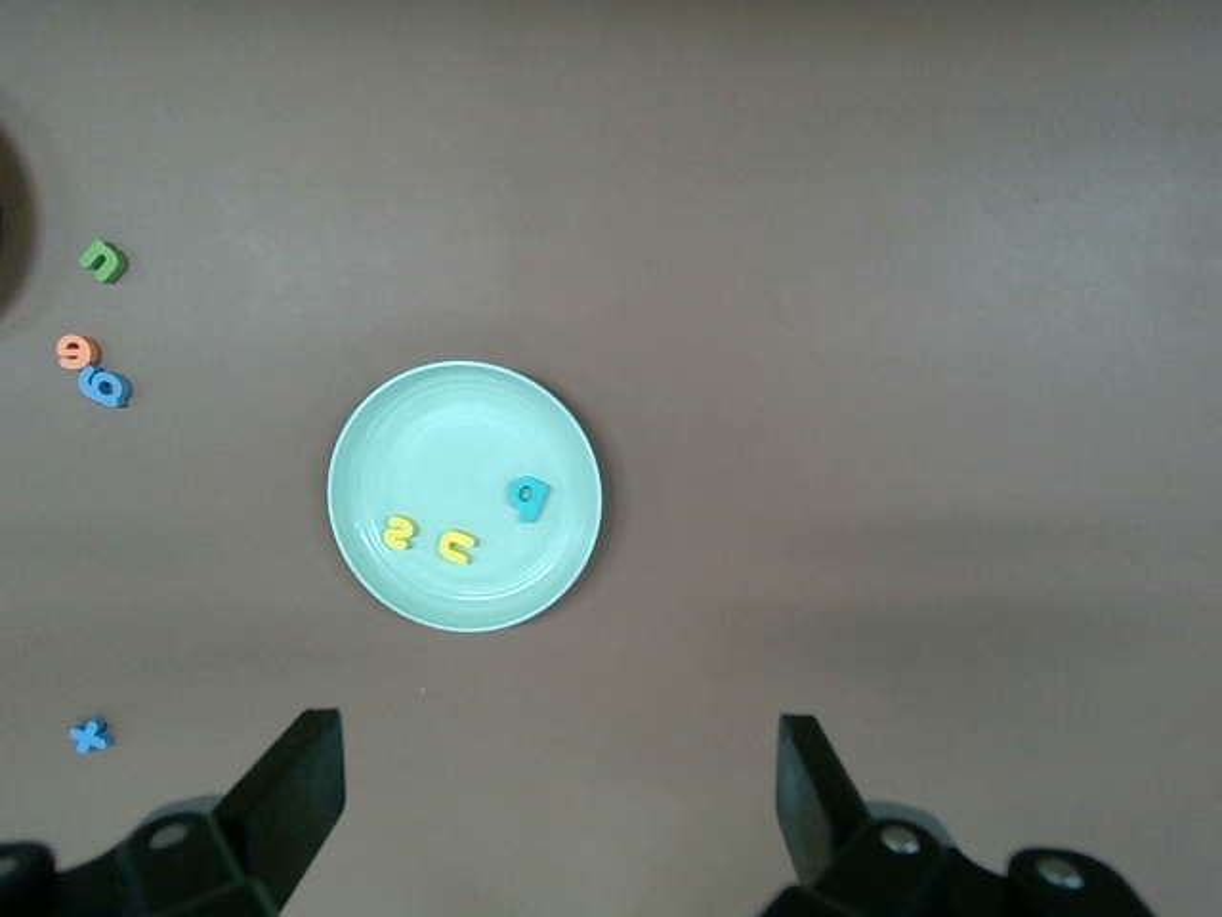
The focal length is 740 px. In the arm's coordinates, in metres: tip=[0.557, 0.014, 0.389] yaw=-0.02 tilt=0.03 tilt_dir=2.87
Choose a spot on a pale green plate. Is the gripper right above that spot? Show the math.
Pale green plate: at (442, 426)
Spot straight below the gripper: (613, 485)
Gap right in the picture ≈ -0.125 m
Gap up in the picture ≈ 0.045 m
Picture right, in the arm's axes = (cos(yaw), sin(yaw)) = (cos(-0.02), sin(-0.02)) = (1.000, -0.020)
Picture up, in the arm's axes = (-sin(yaw), cos(yaw)) = (0.020, 1.000)
Move = gap right × picture right + gap up × picture up = -0.125 × (1.000, -0.020) + 0.045 × (0.020, 1.000) = (-0.124, 0.048) m
Target = tip + move = (0.557, 0.014) + (-0.124, 0.048) = (0.433, 0.062) m
Distance to move = √((-0.124)² + 0.048²) = 0.133 m
Lined up (within 0.02 m)? 0.133 ≥ 0.02, so no
